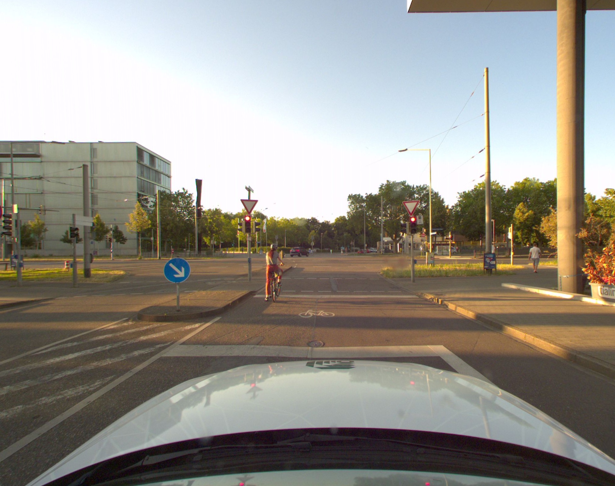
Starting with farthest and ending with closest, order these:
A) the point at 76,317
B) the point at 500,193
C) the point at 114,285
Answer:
the point at 500,193
the point at 114,285
the point at 76,317

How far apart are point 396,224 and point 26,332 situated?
6176 cm

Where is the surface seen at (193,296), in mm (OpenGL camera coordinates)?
(-3571, -1656, -9523)

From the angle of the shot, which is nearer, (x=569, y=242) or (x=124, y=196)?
(x=569, y=242)

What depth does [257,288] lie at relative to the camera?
1208 centimetres

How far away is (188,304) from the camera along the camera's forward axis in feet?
25.8

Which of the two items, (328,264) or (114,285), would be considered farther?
(328,264)

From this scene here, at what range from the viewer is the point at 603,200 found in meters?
22.4

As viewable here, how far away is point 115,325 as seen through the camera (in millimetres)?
6448

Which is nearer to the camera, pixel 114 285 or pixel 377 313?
pixel 377 313

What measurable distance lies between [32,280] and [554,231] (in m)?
24.8

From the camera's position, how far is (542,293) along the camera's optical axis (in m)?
8.76

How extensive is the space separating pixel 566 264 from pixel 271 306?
30.4 feet

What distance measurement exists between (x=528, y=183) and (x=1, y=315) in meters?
82.2

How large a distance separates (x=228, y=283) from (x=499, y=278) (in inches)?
514

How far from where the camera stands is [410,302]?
28.0ft

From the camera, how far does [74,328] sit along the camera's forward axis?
6.50m

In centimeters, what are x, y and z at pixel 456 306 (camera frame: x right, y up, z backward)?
(388, -164, -740)

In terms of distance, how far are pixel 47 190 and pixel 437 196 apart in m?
88.0

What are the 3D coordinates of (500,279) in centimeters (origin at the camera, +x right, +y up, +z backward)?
(916, -172, -1332)

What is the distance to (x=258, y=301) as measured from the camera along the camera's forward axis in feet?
29.9

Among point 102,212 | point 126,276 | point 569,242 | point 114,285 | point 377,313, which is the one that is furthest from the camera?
point 102,212

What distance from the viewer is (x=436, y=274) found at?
16.1 meters
